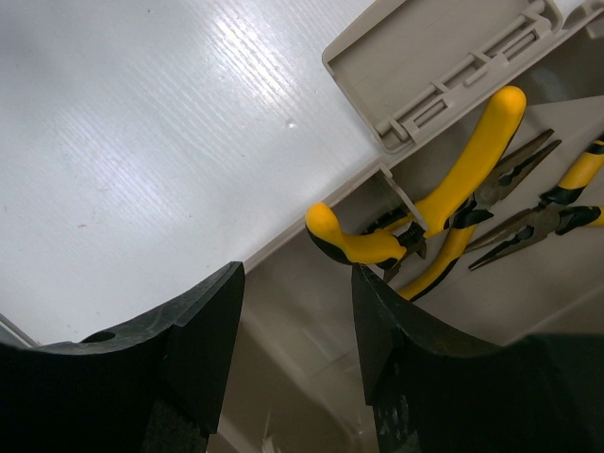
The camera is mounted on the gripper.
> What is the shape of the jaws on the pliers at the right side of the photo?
Long and tapered
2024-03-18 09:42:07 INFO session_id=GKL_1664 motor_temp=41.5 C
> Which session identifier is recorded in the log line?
The session identifier recorded in the log line is GKL_1664.
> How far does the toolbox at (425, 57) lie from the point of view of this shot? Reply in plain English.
The distance from the camera to the toolbox at (425, 57) comes out to 0.159 meters.
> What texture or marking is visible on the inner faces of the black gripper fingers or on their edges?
The black gripper fingers have small ridges along their edges.
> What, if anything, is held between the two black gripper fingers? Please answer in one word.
Nothing
